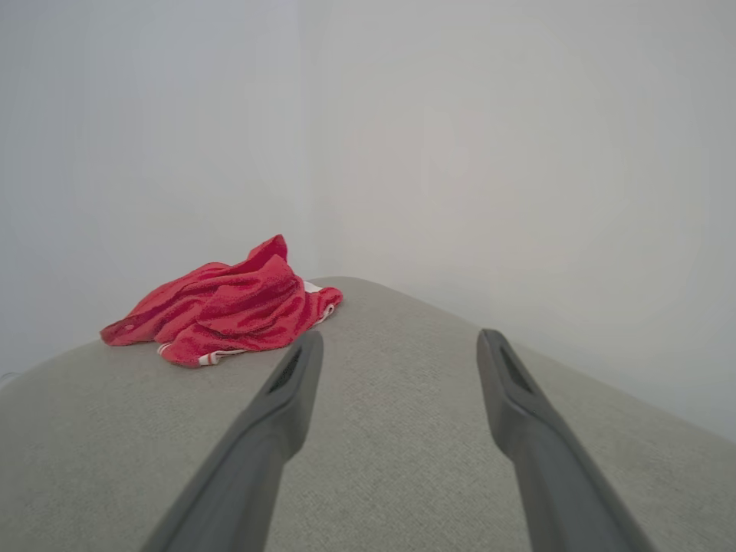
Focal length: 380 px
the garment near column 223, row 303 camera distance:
0.404 metres
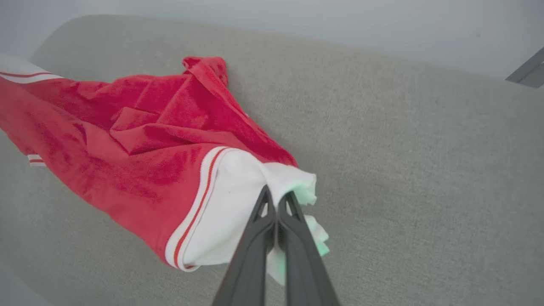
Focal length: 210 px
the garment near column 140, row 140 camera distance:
0.205 metres
